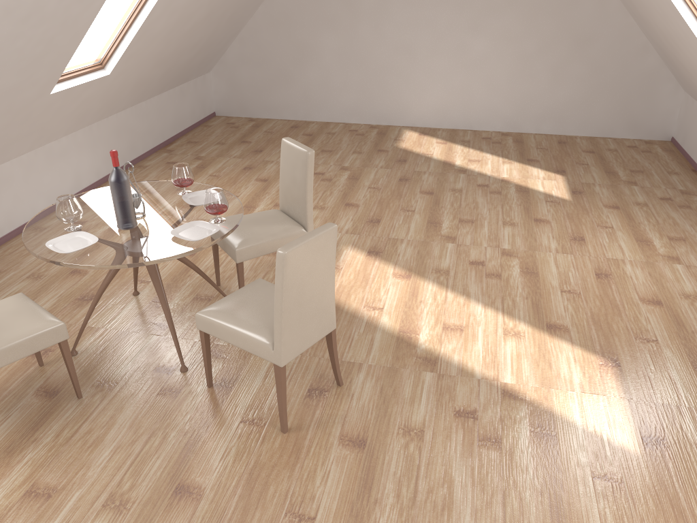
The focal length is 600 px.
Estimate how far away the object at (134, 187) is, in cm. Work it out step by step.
Edge pixels: (127, 161), (142, 218)
Real span ~ 33.3 cm
Span in the image = sqrt((142 - 127)**2 + (218 - 161)**2) = 59 px
Distance = focal length * real span / span in the image = 600 * 33.3 / 59 = 338.6 cm
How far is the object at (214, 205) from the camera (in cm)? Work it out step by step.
Edge pixels: (216, 187), (216, 223)
Real span ~ 20.5 cm
Span in the image = 223 - 187 = 36 px
Distance = focal length * real span / span in the image = 600 * 20.5 / 36 = 341.7 cm
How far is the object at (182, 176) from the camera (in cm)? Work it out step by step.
Edge pixels: (182, 162), (182, 194)
Real span ~ 20.1 cm
Span in the image = 194 - 162 = 32 px
Distance = focal length * real span / span in the image = 600 * 20.1 / 32 = 376.9 cm
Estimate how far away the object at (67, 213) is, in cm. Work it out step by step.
Edge pixels: (69, 194), (69, 232)
Real span ~ 20.5 cm
Span in the image = 232 - 194 = 38 px
Distance = focal length * real span / span in the image = 600 * 20.5 / 38 = 323.7 cm
